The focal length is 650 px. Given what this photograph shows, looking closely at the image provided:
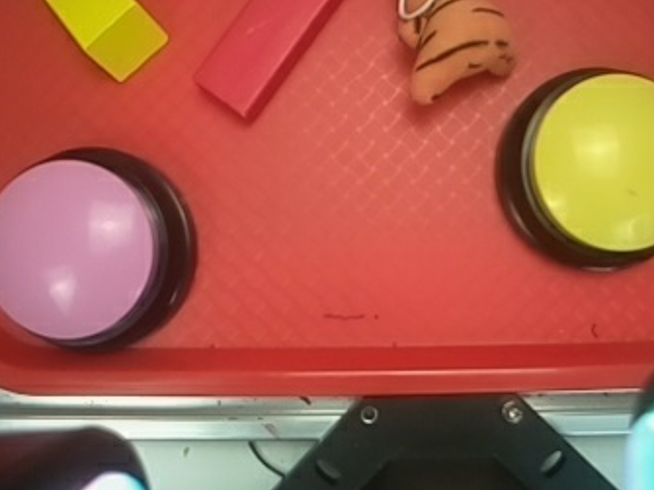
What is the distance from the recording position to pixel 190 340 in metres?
0.286

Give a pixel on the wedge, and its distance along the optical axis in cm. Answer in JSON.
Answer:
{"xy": [98, 8], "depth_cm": 27.1}

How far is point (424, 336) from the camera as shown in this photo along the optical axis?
27.8 centimetres

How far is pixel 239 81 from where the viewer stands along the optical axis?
0.273 metres

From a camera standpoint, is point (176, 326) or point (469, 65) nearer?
point (469, 65)

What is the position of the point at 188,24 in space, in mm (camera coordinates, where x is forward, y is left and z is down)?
(289, 62, -98)

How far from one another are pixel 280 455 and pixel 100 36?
0.192m

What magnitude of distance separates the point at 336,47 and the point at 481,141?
0.249 feet

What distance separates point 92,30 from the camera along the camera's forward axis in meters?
0.269

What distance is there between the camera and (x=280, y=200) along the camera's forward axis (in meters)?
0.284

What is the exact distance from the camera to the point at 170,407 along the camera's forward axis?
286 millimetres

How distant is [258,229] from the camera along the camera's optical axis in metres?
0.284

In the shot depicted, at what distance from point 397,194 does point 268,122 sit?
0.065 meters

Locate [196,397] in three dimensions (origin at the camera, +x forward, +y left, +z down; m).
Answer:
(0.277, 0.055, 0.064)

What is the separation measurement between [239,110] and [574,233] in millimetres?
147

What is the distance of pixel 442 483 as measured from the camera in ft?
0.780
